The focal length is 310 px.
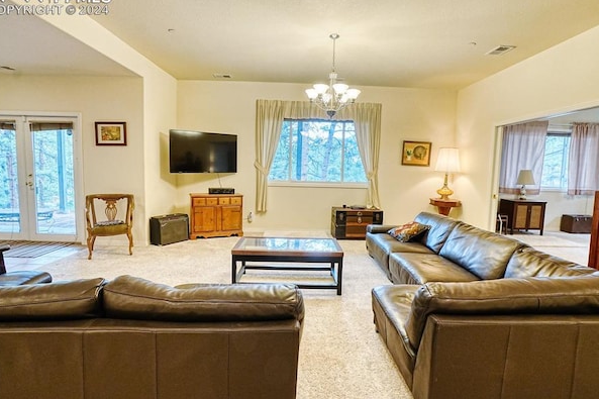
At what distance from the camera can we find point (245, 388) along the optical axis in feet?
4.16

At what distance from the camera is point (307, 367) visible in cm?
199

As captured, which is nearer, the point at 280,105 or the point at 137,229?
the point at 137,229

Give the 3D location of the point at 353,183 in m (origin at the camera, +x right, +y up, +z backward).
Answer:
(1.06, 0.32, -6.02)

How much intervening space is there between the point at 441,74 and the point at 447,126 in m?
1.35

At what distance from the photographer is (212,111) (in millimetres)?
5768

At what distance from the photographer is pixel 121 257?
4328 mm

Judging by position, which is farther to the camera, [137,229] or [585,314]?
[137,229]

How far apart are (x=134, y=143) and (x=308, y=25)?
3091 millimetres

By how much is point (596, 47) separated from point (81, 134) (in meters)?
6.62

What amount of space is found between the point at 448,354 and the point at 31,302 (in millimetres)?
1694

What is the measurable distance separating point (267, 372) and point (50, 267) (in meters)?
3.93

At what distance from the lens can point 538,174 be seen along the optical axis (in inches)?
246

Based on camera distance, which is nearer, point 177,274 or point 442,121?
point 177,274

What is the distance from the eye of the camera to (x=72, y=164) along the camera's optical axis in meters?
4.84

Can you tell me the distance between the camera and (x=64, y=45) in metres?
3.38

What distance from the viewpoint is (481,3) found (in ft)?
9.10

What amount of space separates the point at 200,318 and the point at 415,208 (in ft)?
18.3

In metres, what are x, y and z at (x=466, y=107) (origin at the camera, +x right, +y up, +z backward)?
(3.09, 1.70, -5.57)

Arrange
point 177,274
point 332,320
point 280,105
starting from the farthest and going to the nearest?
point 280,105 > point 177,274 > point 332,320

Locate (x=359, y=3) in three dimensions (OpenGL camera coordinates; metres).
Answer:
(0.57, 1.85, -2.86)

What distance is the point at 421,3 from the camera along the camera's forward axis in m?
2.82

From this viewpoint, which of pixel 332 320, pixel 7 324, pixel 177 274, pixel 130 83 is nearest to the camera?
pixel 7 324
